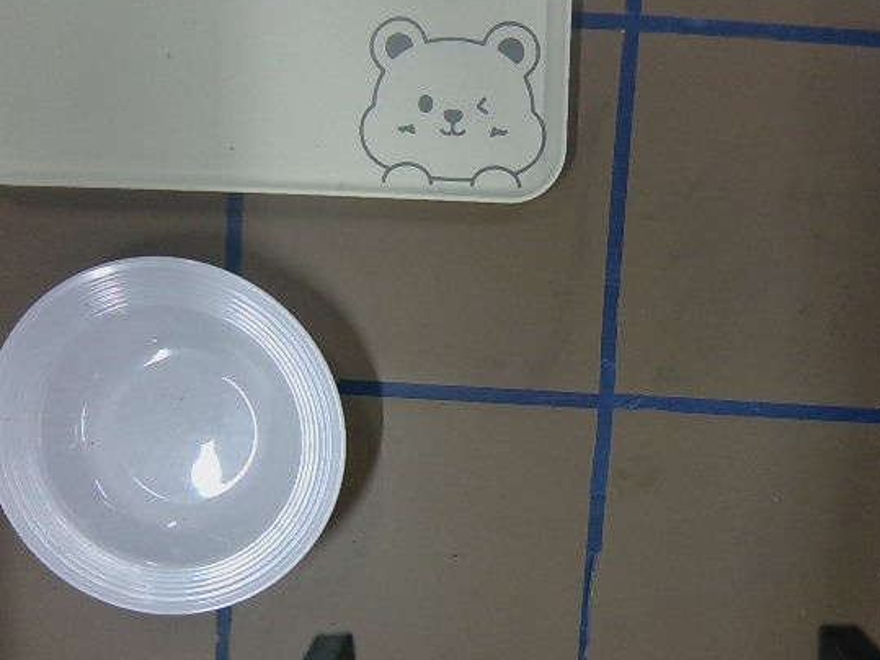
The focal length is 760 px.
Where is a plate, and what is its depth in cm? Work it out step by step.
Position in the image: (167, 435)
Endpoints: (173, 258), (173, 615)
Size in the image = 615 − 258 = 357 px
True size ≈ 22.4 cm
Depth = focal length × true size / size in the image = 760 × 22.4 / 357 = 47.7 cm
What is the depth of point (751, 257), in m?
0.489
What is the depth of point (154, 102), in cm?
47.2
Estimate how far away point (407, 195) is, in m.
0.481
